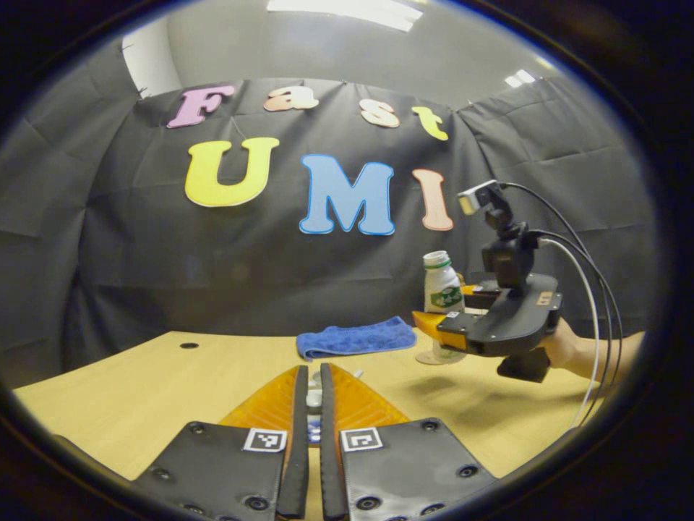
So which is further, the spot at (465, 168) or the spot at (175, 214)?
The spot at (465, 168) is further.
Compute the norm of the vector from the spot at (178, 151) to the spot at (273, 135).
approx 40.8 cm
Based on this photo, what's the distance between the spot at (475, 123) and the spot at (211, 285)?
Somewhere around 158.5 cm.
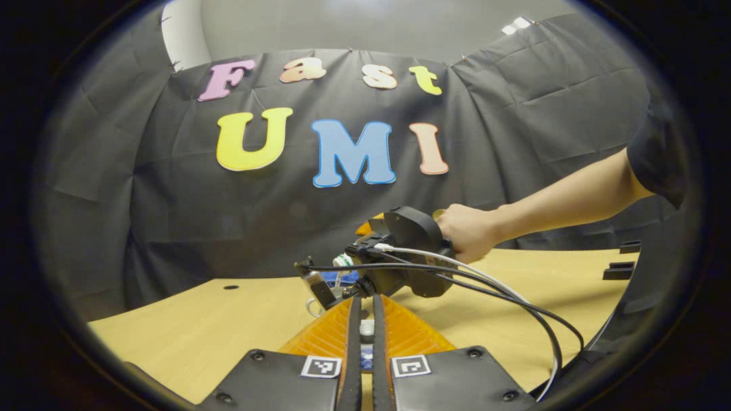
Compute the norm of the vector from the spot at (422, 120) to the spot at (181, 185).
approx 124.8 cm
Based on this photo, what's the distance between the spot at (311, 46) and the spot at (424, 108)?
Somewhere around 90.4 cm.
